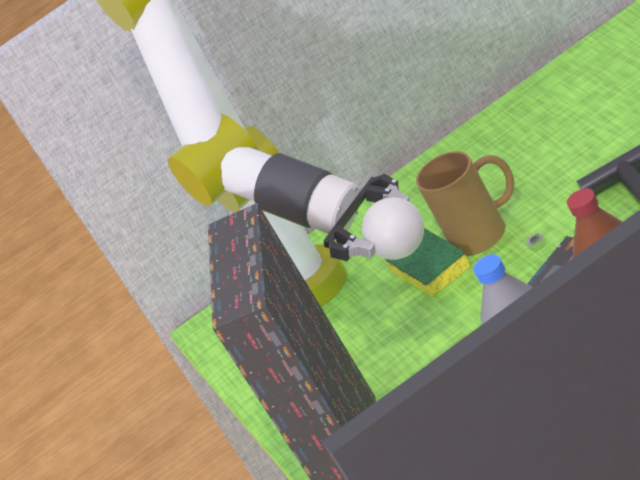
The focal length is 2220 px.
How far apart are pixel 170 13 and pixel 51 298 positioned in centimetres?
244.5

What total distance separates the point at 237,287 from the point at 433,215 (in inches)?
17.64

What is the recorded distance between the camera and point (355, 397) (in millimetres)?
2423

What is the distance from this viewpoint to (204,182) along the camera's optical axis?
2434mm

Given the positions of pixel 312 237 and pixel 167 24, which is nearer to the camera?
pixel 167 24

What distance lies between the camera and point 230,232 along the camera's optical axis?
7.685 feet

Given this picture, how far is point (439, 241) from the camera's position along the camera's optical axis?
265.1 centimetres

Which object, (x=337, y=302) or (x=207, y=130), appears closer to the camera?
(x=207, y=130)

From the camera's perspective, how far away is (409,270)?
263.4 centimetres

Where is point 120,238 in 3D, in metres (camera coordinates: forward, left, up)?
(2.757, 0.247, 0.002)

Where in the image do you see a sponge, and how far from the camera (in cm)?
(431,264), 262.3 cm

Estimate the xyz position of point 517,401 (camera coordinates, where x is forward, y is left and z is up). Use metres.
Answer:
(1.766, -0.157, -0.128)

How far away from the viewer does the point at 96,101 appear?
2.673 m

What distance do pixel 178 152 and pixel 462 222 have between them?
37.0cm

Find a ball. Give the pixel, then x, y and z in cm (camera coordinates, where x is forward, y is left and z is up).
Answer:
(393, 228), at (235.5, -7.8, 1.2)

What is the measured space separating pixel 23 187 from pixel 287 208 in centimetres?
294.4

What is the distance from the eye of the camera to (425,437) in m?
1.742

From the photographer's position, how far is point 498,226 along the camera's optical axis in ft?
8.662

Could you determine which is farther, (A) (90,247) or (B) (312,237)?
(A) (90,247)
